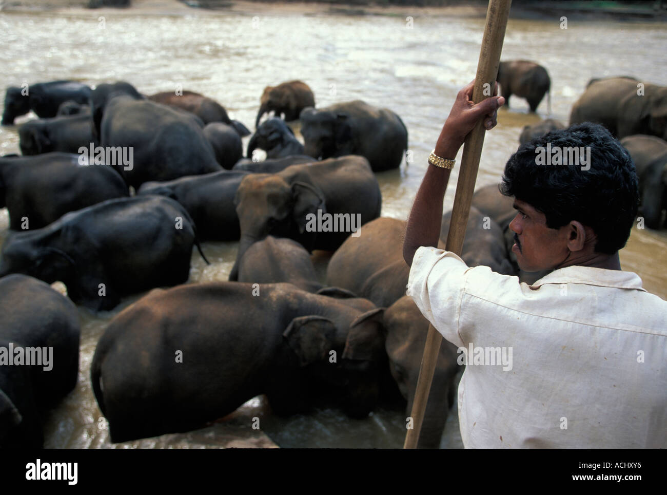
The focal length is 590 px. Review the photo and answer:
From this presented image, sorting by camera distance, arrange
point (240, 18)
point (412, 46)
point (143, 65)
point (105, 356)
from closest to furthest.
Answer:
point (105, 356) → point (143, 65) → point (412, 46) → point (240, 18)

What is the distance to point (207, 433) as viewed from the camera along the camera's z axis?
3699mm

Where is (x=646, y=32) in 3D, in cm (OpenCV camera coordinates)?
(1565, -1077, 2970)

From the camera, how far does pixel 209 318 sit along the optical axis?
3.66 meters

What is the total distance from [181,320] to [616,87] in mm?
8928

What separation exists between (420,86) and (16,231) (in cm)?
1082

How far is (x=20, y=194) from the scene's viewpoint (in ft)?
19.8

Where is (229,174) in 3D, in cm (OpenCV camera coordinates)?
(-113, -80, 648)

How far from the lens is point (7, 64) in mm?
15453

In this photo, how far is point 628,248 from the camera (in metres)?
6.61

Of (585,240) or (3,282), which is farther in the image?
(3,282)

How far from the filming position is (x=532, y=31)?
28203mm

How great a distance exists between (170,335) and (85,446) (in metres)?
0.86

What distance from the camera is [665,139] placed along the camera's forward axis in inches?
352

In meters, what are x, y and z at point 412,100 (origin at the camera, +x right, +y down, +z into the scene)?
(1.74, -3.23, 13.05)

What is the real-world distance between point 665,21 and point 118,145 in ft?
117

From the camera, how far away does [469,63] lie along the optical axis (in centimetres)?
1831

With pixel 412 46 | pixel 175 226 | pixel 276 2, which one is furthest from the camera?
pixel 276 2

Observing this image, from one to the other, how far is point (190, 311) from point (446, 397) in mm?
1604

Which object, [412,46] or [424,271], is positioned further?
[412,46]

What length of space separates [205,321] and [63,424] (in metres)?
1.17

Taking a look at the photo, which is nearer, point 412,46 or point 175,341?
point 175,341

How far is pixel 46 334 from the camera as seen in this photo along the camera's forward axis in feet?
12.4
